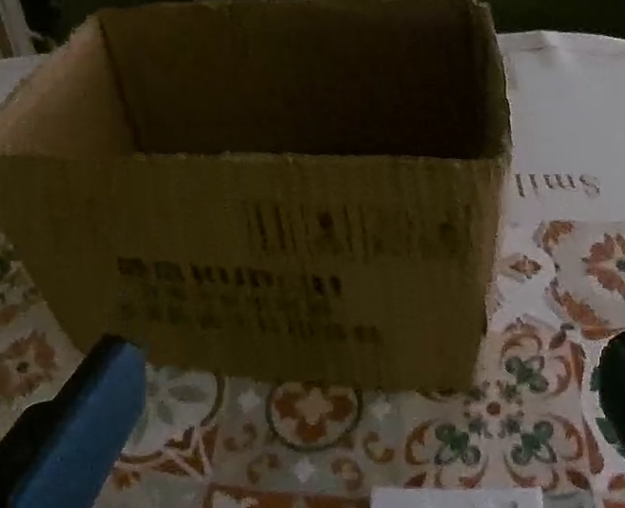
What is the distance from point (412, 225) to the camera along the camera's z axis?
0.205 m

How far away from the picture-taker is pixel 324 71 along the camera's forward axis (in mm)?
322

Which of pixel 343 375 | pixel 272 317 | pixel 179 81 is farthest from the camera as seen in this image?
pixel 179 81

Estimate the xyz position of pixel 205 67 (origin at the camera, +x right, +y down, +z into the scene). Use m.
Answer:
(-0.066, -0.110, 0.334)

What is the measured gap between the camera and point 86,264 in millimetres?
262

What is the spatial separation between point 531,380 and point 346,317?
0.113 metres

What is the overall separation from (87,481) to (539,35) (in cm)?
59.5

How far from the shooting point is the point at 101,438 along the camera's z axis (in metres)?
0.096

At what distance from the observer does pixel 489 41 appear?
24.0 centimetres

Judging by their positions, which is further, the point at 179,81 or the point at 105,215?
the point at 179,81

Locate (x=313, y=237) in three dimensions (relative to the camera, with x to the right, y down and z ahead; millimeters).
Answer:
(0, -6, 218)

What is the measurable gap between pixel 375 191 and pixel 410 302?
60mm

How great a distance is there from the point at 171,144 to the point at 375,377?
8.13 inches

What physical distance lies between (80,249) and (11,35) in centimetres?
173.1

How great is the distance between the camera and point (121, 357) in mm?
108

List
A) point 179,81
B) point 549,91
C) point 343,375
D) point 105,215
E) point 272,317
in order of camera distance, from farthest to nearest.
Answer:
point 549,91, point 179,81, point 343,375, point 272,317, point 105,215

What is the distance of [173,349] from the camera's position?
30.3 centimetres

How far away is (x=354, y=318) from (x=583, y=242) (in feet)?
0.613

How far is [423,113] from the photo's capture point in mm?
329

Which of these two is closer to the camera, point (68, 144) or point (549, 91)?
point (68, 144)

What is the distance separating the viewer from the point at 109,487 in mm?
273

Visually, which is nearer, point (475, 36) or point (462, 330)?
point (462, 330)

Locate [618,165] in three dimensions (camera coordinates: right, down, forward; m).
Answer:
(0.232, -0.063, 0.399)
